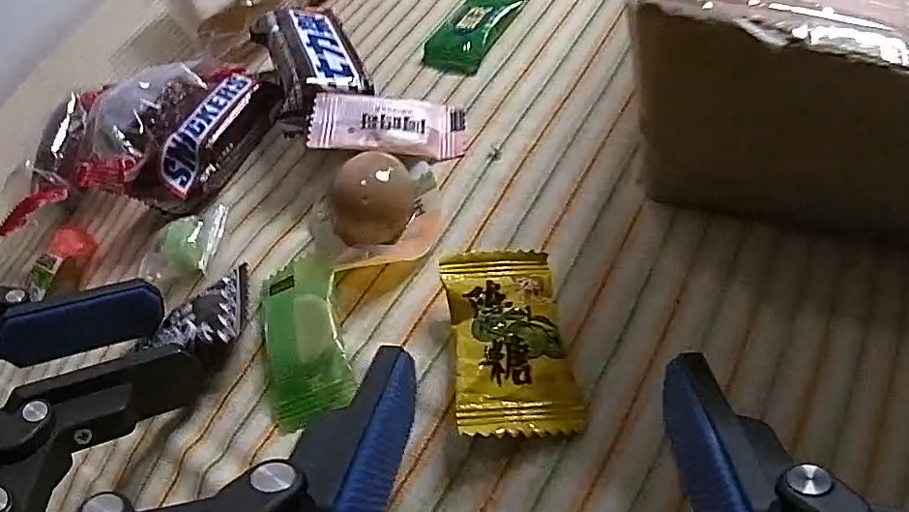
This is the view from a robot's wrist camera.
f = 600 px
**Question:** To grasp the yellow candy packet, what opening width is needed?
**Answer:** ~2.4 centimeters

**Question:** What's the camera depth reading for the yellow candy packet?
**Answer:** ~12.5 centimeters

